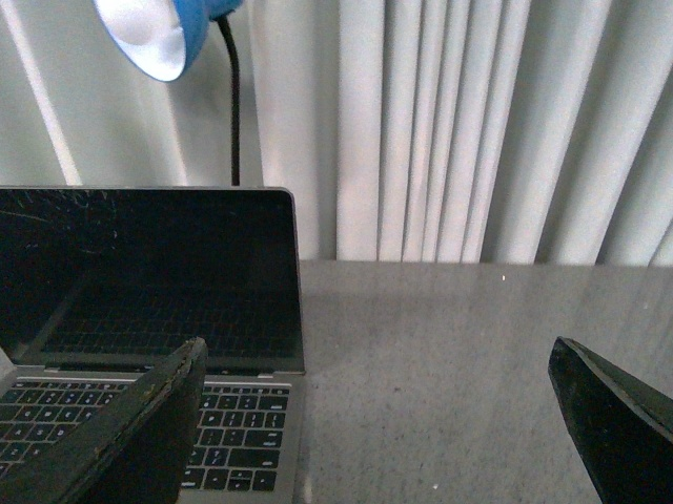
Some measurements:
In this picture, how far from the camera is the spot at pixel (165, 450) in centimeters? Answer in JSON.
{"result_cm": 8.1}
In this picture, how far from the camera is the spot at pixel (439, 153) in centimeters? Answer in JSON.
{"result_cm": 53.3}
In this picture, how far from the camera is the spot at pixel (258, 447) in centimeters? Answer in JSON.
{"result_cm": 35.5}
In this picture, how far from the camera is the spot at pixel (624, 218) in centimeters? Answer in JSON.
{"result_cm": 59.8}
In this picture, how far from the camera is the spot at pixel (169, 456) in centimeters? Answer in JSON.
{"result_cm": 8.3}
